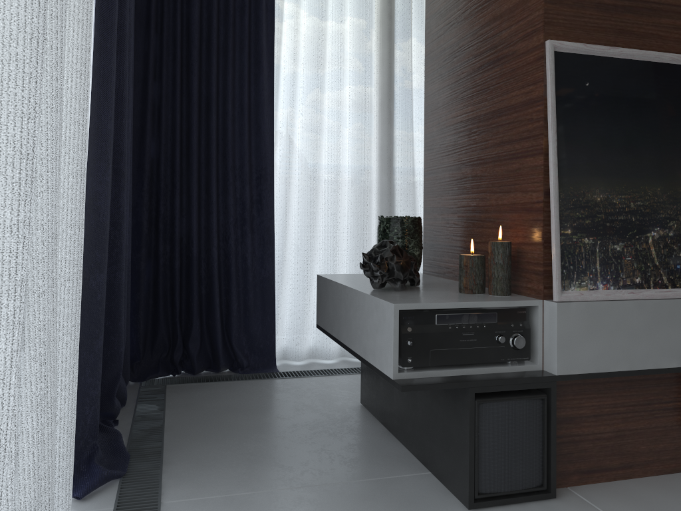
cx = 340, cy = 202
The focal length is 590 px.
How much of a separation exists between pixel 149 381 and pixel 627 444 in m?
1.89

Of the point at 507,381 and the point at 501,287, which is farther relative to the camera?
the point at 501,287

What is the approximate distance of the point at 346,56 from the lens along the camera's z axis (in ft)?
10.1

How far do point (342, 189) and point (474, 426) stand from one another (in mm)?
1704

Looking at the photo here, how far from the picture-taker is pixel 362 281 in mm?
1995

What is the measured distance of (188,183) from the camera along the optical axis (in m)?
2.72

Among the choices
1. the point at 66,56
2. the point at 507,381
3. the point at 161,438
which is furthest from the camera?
the point at 161,438

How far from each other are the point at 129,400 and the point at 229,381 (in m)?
0.44

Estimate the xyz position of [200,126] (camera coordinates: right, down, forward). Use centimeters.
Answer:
(-66, -36, 277)

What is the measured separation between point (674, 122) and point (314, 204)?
1664 mm

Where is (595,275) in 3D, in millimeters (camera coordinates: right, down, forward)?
(685, 194, 1579)

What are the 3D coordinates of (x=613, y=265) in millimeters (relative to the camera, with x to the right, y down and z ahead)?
(742, 171, 1598)

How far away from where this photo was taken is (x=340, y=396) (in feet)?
7.80

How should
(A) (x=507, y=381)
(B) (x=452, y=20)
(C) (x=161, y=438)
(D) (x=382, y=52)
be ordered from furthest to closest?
(D) (x=382, y=52) → (B) (x=452, y=20) → (C) (x=161, y=438) → (A) (x=507, y=381)

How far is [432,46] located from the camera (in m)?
2.30

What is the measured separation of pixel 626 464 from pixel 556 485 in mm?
230

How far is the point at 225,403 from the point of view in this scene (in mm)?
2265

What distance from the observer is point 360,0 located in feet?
9.98

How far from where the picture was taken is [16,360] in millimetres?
765

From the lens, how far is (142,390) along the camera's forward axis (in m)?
2.42

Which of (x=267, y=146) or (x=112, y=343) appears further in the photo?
(x=267, y=146)

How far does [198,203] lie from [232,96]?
1.73 feet

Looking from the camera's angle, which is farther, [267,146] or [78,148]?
[267,146]
